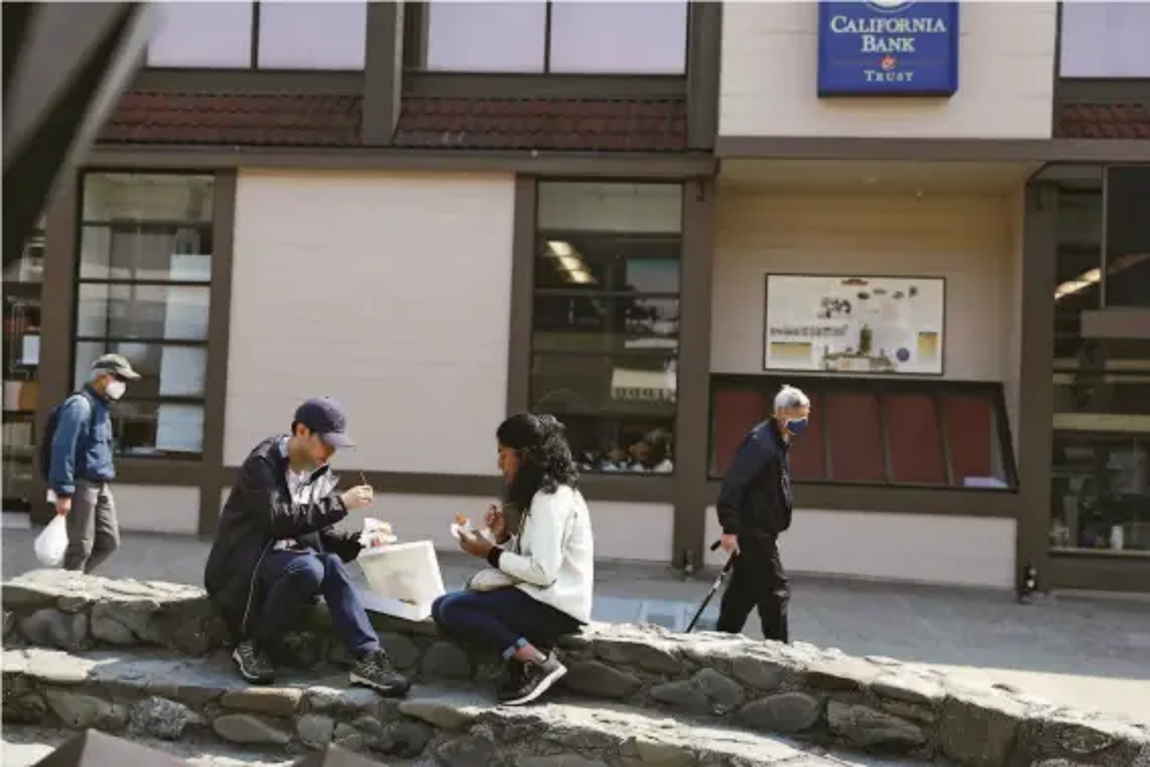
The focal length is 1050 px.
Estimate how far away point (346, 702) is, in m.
5.027
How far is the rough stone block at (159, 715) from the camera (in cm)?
516.0
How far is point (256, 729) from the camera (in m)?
5.090
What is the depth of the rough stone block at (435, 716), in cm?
493.4
